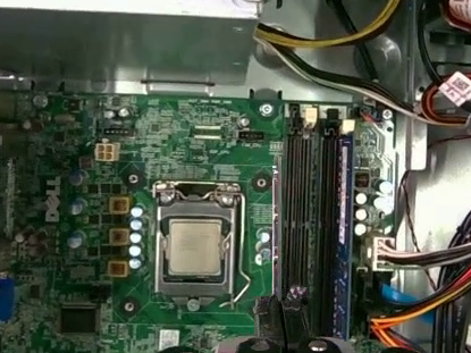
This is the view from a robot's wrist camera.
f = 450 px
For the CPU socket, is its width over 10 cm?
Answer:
no
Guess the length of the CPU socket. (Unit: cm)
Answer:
about 6.6 cm
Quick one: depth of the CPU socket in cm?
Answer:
about 26.0 cm
